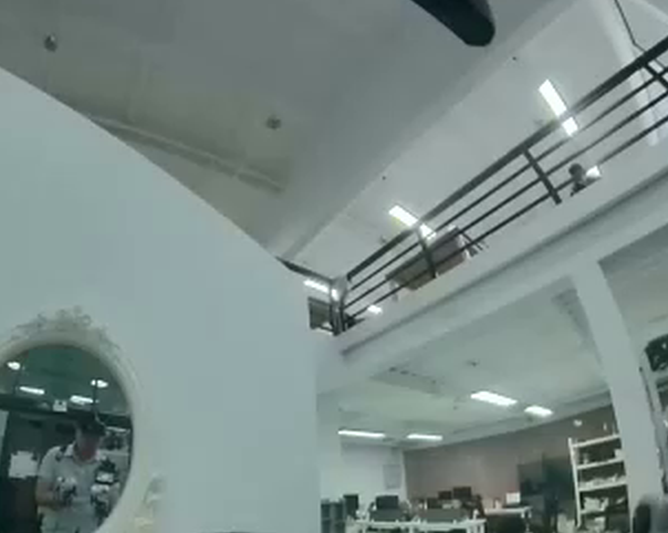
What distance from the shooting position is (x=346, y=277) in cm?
406.6

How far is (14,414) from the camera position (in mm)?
511

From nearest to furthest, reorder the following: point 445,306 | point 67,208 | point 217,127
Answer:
point 67,208, point 445,306, point 217,127

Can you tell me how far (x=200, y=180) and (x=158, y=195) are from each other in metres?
3.839

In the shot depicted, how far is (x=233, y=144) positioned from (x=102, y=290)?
13.371ft

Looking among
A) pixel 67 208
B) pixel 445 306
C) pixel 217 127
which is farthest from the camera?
pixel 217 127

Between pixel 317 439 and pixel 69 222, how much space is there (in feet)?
3.827

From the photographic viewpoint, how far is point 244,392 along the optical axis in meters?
1.005

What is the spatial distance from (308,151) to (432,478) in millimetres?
5651

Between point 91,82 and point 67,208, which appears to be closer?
point 67,208

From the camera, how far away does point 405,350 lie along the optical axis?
319.2 centimetres

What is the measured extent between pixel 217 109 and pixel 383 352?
3.518 m

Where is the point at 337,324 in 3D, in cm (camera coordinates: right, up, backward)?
(4.9, -62.8, -376.5)

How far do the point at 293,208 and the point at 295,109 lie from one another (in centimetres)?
137.4

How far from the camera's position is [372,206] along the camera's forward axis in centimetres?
501.5

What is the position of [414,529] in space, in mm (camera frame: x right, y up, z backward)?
(1631, -4109, -4513)

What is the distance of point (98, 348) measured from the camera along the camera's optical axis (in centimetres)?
72.8

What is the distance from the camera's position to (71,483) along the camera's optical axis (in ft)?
1.703

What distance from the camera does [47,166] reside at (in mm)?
960

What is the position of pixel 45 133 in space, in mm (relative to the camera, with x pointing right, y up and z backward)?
(-1071, 628, -1037)

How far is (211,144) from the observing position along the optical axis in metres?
4.428

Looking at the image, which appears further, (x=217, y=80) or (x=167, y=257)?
(x=217, y=80)
